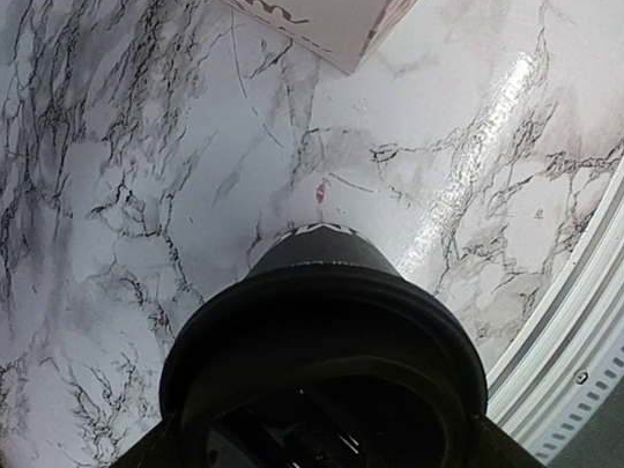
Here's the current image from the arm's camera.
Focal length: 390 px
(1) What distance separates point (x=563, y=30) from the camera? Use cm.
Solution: Roughly 16.2 centimetres from the viewpoint.
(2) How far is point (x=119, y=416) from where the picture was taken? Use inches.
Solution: The camera is 9.0 inches from point (x=119, y=416).
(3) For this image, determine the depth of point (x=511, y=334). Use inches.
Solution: That's 8.2 inches.
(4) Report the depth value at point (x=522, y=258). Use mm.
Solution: Looks like 195 millimetres.
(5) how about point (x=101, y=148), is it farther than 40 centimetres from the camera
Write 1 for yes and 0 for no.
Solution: 0
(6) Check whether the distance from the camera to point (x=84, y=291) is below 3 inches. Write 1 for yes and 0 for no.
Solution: 0
